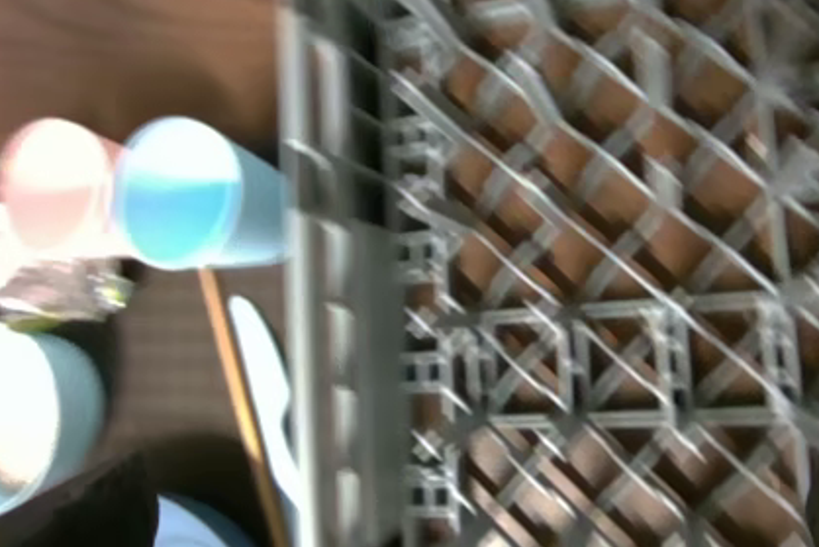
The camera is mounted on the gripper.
Suppose the picture is shown in a mirror. Does the light blue cup at (x=202, y=197) then appear on the left? Format: JSON -> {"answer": "no"}
Coming at the pink cup at (x=53, y=167) from the side opposite the light blue cup at (x=202, y=197): is that the right or left in the camera image? Format: JSON -> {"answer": "left"}
Which half of the frame is the worse place to drop a tool that must not touch the pink cup at (x=53, y=167), left or right? Format: JSON -> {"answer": "left"}
